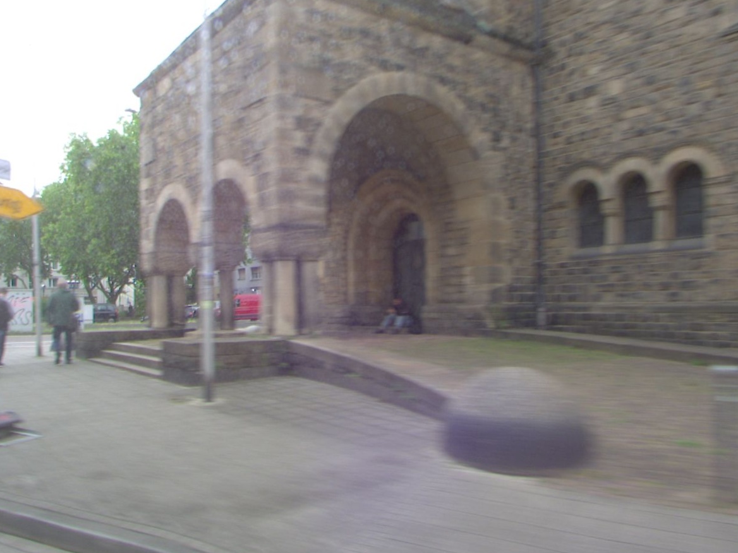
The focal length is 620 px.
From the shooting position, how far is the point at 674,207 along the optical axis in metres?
13.1

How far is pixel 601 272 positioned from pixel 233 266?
7.94m

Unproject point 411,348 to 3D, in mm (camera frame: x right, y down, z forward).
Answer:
(761, 1275, 11492)

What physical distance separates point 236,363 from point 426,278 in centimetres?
738

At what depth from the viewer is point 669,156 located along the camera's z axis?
12.9 metres

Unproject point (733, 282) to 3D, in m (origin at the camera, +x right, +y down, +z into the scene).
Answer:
(6.52, 0.12, 11.91)

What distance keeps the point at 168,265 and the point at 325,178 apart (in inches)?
240

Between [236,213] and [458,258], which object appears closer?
[236,213]

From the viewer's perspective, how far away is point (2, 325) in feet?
37.5

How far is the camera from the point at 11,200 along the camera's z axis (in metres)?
6.56

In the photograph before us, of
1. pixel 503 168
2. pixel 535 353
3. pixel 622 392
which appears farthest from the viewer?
pixel 503 168

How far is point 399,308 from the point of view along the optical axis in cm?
1595

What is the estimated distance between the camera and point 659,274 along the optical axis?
1295 centimetres

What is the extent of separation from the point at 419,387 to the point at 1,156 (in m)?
5.31

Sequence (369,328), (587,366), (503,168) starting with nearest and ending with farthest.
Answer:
(587,366) < (503,168) < (369,328)

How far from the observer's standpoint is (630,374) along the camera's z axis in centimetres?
953

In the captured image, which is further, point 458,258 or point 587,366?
point 458,258

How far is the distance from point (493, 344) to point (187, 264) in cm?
793

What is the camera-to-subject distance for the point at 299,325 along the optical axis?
10996 millimetres

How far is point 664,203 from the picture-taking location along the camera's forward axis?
42.6 ft

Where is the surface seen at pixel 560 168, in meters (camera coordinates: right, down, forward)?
(4.28, -2.34, 14.68)

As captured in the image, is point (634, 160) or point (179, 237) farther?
point (179, 237)

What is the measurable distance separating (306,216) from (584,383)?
5170 millimetres
